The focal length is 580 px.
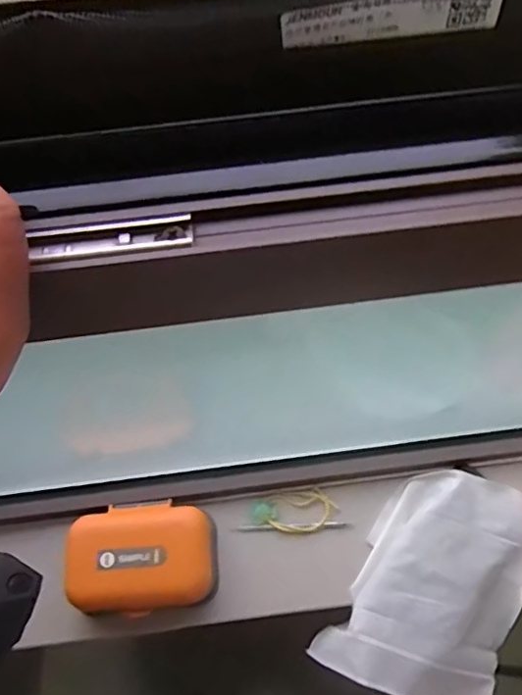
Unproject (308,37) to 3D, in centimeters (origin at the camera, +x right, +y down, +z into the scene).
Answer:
(1.6, -10.7, 20.1)

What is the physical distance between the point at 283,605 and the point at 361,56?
1.464 ft

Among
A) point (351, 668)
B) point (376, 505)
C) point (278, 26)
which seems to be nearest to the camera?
point (278, 26)

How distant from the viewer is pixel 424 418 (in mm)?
583

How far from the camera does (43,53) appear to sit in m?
0.192

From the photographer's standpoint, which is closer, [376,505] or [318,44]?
[318,44]

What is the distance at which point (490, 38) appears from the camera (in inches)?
8.25

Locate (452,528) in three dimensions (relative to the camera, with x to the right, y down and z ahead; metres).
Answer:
(0.170, 0.161, 0.516)

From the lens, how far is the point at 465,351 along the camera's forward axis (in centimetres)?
56.4

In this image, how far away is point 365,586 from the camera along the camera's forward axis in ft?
1.655

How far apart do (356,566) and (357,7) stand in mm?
448

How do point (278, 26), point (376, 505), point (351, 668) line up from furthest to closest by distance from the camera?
point (376, 505) > point (351, 668) > point (278, 26)

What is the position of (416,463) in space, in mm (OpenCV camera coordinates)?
(145, 108, 544)

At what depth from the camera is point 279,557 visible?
52.4 cm

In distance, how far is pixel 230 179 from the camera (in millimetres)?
214

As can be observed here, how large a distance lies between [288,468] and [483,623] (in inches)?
8.27

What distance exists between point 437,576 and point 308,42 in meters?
0.447

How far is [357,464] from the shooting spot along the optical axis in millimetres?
546

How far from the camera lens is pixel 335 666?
0.483 meters

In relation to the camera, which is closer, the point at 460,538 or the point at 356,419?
the point at 460,538

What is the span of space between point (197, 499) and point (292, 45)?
0.416 metres

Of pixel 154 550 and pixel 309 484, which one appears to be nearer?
pixel 154 550

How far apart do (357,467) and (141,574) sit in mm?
213
